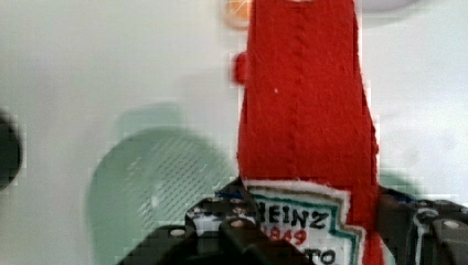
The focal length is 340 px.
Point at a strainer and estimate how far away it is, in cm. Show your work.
Location: (153, 187)
Opposite edges: (88, 220), (211, 144)
Apparent size = sqrt((211 - 88)**2 + (220 - 144)**2) = 145 px
Actual size ~ 17.6 cm
Depth = focal length * actual size / apparent size = 340 * 17.6 / 145 = 41.3 cm
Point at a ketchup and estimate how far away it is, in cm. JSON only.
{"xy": [306, 99], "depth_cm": 14.1}
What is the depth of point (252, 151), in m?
0.140
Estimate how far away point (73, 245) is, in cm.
41.3
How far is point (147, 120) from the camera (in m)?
0.422
